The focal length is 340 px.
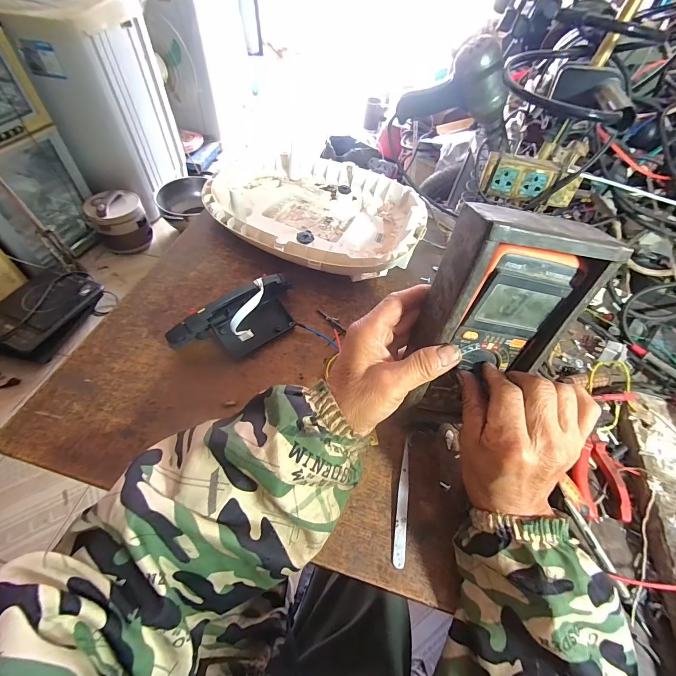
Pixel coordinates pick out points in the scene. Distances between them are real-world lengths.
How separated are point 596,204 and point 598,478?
42.7 cm

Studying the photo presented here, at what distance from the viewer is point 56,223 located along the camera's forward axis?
59.65 inches

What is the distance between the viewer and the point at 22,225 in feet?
4.15

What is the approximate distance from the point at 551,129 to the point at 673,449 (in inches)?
17.55

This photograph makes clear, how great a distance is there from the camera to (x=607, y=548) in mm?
349

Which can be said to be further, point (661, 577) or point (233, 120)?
point (233, 120)

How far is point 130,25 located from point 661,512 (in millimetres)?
2053

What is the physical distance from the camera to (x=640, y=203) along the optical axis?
54.0cm

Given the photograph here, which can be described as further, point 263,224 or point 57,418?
point 263,224

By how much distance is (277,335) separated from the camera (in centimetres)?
44.2

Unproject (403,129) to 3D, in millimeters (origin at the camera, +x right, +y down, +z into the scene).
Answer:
(376, -1201, 1954)

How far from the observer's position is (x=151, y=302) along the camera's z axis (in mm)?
451

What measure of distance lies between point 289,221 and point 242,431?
1.327 feet

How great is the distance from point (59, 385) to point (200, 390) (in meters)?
0.15

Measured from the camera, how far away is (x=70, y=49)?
3.769 ft

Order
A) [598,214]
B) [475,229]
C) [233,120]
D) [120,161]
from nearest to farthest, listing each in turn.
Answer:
[475,229]
[598,214]
[120,161]
[233,120]

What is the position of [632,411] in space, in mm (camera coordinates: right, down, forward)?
(359, 90, 412)

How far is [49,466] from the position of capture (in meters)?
0.33

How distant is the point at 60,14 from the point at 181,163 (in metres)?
0.73

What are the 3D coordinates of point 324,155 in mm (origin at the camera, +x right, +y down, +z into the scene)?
(-78, -1092, 2031)

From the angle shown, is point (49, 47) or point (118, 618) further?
point (49, 47)

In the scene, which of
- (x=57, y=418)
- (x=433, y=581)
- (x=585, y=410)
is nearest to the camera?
(x=585, y=410)

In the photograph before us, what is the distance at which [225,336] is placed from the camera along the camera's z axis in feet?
1.37
